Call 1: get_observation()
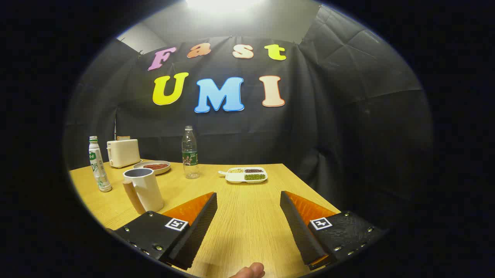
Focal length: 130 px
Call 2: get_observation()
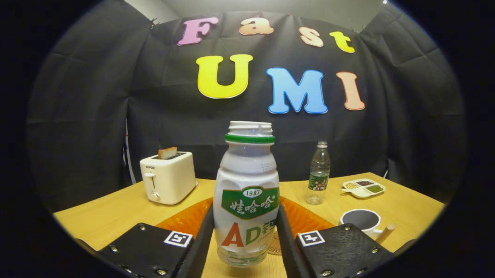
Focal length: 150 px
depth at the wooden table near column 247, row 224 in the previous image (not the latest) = 19.3cm
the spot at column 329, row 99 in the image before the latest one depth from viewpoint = 66.2cm
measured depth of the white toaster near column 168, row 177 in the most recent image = 36.2cm
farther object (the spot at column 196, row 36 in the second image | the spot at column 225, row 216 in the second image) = the spot at column 196, row 36 in the second image
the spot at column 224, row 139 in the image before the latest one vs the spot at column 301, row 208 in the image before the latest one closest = the spot at column 301, row 208 in the image before the latest one
